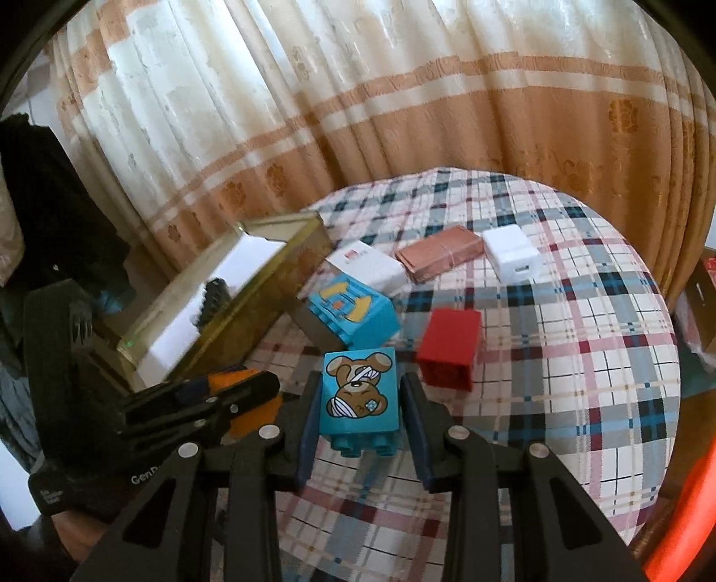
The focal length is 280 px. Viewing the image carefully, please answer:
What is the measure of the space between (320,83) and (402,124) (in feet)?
0.581

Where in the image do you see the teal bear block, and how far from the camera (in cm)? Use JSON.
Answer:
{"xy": [360, 396], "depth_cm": 10.2}

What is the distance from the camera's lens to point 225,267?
1.278 ft

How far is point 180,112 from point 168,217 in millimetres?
441

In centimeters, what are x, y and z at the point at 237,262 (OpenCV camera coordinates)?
(-19.0, -7.1, 38.8)

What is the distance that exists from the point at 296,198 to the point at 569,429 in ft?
2.157

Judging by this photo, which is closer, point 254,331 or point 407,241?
point 254,331

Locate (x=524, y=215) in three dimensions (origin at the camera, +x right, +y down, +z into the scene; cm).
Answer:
(17.0, -9.7, 23.8)

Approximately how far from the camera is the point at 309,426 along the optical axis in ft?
0.274

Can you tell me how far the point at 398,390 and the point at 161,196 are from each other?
1.044 metres

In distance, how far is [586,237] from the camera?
0.180 m

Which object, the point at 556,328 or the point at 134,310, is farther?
the point at 134,310

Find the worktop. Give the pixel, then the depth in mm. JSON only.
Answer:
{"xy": [582, 358], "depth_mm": 123}

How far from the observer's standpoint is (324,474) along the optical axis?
0.143 meters

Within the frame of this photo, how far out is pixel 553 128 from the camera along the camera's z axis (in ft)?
1.110

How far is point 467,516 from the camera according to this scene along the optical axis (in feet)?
0.148

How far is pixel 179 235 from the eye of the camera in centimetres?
83.4

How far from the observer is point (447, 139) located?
0.375 m

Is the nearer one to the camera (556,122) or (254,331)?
(254,331)
